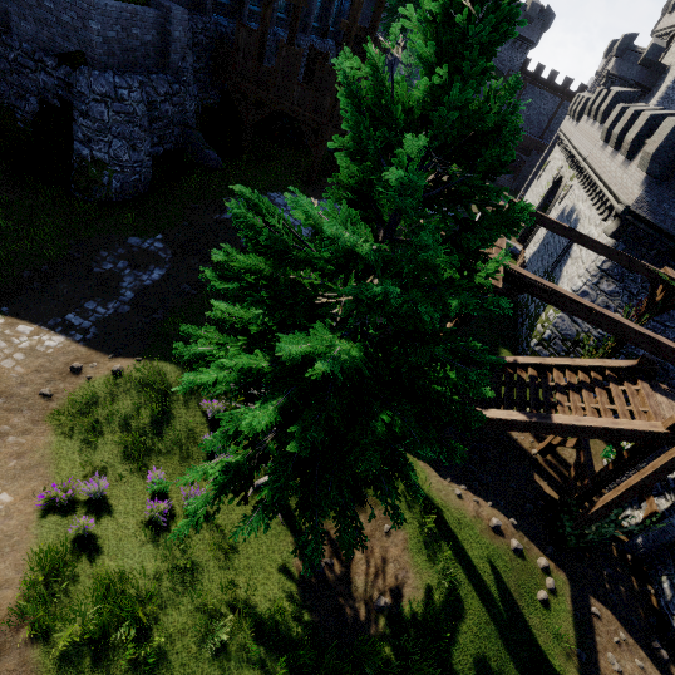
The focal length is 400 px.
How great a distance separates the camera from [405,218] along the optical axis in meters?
5.77

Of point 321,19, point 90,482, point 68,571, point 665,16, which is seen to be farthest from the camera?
point 665,16

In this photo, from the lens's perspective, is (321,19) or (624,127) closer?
(624,127)

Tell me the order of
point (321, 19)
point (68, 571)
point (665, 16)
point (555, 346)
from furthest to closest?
point (665, 16)
point (321, 19)
point (555, 346)
point (68, 571)

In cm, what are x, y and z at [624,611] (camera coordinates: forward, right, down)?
(1050, 812, 776)

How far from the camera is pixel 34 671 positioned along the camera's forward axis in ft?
22.0

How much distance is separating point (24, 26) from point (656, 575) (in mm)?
27815

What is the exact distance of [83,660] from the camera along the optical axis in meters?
6.89

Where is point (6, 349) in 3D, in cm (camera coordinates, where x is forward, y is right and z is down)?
(1191, -926, 38)

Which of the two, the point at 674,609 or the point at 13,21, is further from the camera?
the point at 13,21

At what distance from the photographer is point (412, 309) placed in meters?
4.00

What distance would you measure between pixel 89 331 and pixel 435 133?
1230cm

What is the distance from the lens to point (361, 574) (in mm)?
9534

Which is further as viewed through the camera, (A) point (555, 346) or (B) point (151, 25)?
(A) point (555, 346)

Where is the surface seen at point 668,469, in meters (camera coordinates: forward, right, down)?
(9.04, 7.97, 3.19)

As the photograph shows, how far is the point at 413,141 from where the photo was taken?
12.1 ft

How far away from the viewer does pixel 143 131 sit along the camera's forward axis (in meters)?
16.2

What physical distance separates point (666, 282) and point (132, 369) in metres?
16.6

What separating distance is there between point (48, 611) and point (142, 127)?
1569cm

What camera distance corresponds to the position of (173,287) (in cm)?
1412

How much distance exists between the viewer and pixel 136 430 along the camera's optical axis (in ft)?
35.7

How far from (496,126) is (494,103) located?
234mm

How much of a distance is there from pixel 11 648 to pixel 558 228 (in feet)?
53.3
